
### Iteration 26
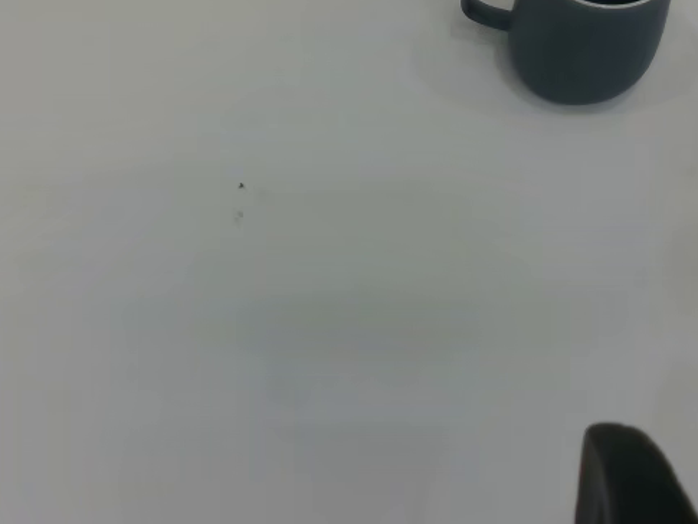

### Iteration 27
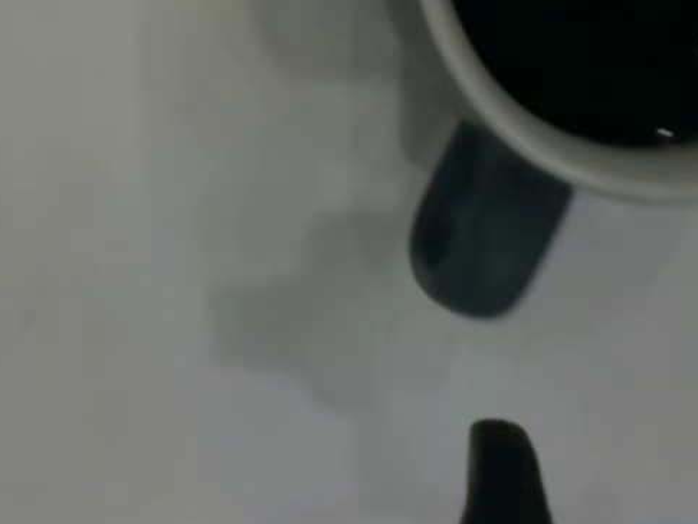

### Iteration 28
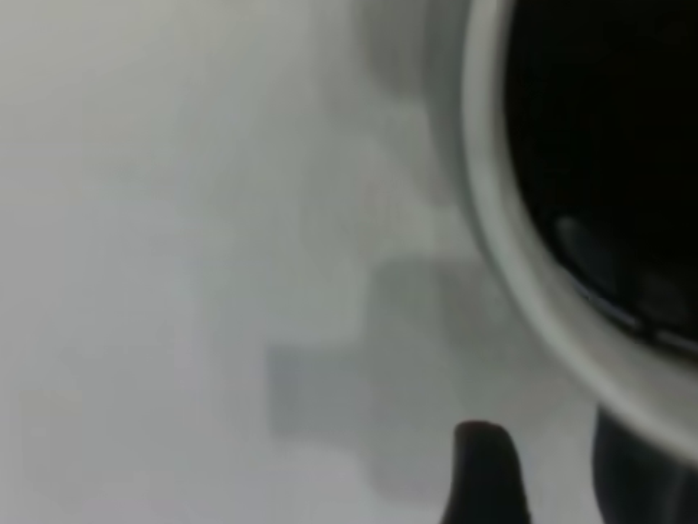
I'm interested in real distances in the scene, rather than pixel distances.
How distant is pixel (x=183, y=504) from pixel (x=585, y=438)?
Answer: ~9.8 cm
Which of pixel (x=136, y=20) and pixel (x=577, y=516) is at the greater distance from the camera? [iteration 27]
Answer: pixel (x=577, y=516)
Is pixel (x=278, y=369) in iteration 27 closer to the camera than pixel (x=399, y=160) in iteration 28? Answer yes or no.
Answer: no
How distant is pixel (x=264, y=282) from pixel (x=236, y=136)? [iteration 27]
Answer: ~4.2 cm
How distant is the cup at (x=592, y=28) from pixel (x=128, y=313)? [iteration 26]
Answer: ~31.2 cm
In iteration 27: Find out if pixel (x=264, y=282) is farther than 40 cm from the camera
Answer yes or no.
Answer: no
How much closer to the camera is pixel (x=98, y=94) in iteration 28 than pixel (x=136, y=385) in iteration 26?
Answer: 29.3 cm
